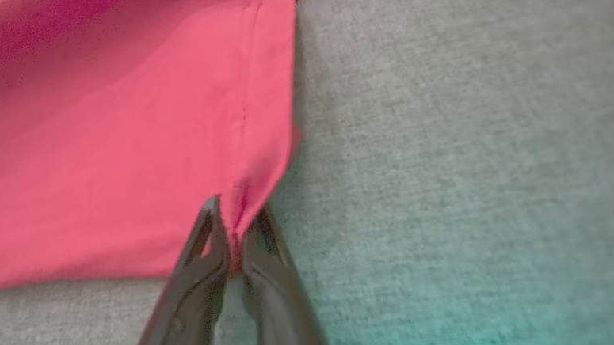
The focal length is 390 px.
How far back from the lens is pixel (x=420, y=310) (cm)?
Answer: 9.6
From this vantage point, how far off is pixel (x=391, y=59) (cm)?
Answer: 13.9
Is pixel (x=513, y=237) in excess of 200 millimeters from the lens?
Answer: No
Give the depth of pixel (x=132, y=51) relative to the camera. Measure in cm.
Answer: 15.7
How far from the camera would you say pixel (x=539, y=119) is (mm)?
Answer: 118
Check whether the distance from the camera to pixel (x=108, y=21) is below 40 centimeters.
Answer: Yes
